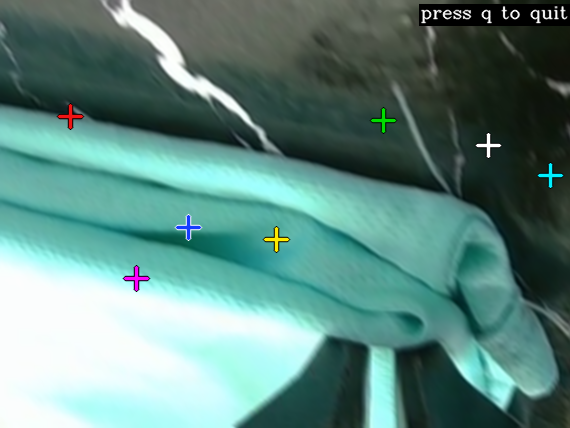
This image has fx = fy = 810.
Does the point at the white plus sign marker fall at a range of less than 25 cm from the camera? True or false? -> True
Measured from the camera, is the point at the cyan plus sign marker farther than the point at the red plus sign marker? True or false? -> False
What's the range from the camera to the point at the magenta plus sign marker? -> 14.4 cm
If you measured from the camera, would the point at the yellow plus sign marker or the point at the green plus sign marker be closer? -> The point at the green plus sign marker
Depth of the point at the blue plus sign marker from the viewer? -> 14.2 cm
